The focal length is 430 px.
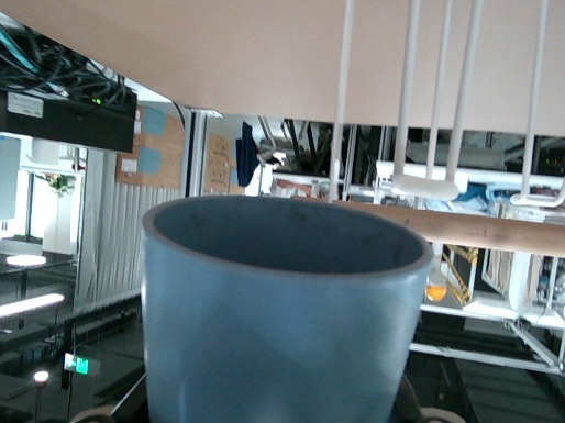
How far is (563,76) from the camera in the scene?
45.6cm

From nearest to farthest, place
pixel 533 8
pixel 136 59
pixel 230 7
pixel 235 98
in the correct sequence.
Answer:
pixel 533 8
pixel 230 7
pixel 136 59
pixel 235 98

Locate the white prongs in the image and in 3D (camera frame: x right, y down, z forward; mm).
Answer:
(425, 184), at (79, -15, 231)

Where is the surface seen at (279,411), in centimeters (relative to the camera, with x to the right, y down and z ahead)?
(-0.1, 4.9, 10.2)

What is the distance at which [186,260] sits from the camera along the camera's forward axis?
0.324ft

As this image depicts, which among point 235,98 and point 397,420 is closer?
point 397,420

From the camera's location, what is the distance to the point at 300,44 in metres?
0.467

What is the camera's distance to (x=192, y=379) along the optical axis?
10.6 centimetres

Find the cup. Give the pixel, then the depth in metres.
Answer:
(278, 338), 0.096 metres

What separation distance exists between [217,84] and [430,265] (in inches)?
24.39

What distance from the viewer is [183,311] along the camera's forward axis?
0.338 feet

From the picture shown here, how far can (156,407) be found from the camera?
0.121 m

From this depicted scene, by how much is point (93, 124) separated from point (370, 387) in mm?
810

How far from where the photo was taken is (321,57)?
19.61 inches

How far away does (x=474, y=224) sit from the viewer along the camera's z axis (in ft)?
0.573

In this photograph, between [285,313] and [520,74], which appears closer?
[285,313]

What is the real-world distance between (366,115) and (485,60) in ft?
1.097

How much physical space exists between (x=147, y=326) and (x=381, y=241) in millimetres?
80

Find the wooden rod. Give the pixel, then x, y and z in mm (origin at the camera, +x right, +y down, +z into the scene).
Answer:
(519, 233), at (98, 9, 170)

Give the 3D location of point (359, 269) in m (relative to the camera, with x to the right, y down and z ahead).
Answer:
(0.029, 0.022, 0.156)
